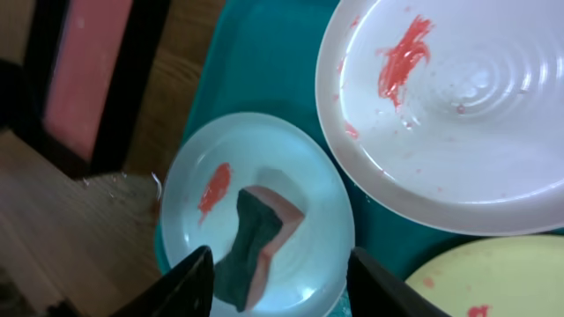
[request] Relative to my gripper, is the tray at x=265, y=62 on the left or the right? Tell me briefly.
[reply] Left, no doubt.
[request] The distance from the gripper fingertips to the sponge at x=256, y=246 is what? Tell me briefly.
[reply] Distance is 13.8 centimetres.
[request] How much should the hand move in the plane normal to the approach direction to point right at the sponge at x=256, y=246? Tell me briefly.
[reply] It's 1.8 centimetres to the left and 8.7 centimetres down.
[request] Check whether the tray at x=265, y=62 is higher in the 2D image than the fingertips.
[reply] Yes.
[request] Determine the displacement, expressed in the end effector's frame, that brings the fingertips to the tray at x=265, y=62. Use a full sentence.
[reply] You'd move 1.4 centimetres to the left, 4.2 centimetres up and 19.8 centimetres forward.
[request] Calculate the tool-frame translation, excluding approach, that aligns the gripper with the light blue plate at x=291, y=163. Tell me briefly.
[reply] It's 0.9 centimetres to the right and 3.4 centimetres down.
